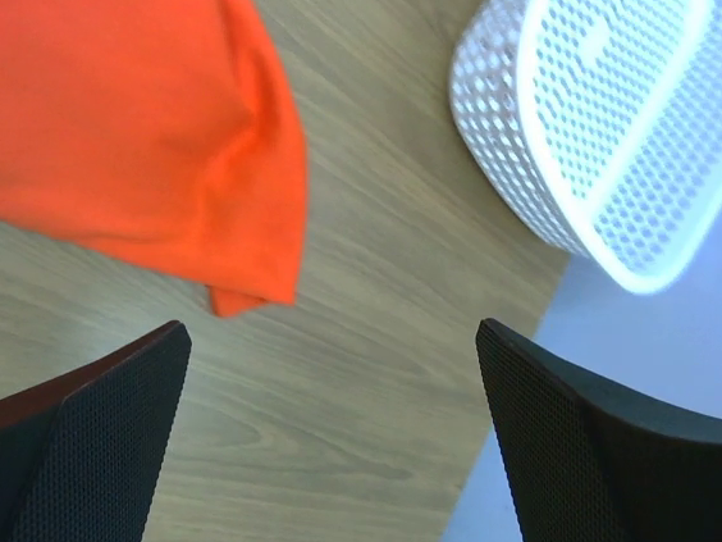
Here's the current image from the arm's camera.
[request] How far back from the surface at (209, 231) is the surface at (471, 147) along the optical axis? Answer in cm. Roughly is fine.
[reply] 7
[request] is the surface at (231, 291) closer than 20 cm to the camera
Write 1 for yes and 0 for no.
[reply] 0
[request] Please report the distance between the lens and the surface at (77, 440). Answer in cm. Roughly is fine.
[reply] 9
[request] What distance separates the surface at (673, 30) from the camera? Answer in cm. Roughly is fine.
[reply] 47
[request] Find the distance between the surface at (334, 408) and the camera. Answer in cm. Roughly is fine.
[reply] 34
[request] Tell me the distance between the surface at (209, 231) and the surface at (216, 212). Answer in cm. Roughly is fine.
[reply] 1
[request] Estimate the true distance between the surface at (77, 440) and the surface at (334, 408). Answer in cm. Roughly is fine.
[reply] 26
